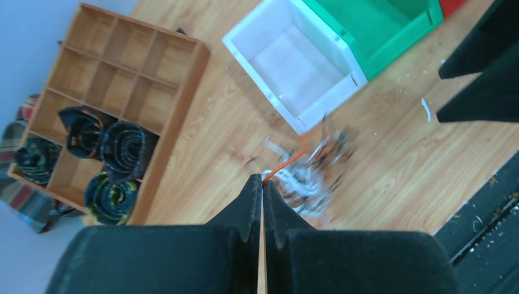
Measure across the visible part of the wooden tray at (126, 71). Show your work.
True size ≈ 26.2 cm
Edge pixels: (44, 88), (175, 139)
Size in the image = √((175 - 44)² + (139 - 88)²) = 141 px
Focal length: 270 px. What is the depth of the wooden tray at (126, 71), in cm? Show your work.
Distance = focal length · true size / size in the image = 270 · 26.2 / 141 = 50.2 cm
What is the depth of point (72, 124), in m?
0.446
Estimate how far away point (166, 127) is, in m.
0.439
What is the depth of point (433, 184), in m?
0.344
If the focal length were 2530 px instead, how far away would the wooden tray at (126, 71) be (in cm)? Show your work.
Distance = focal length · true size / size in the image = 2530 · 26.2 / 141 = 470.1 cm
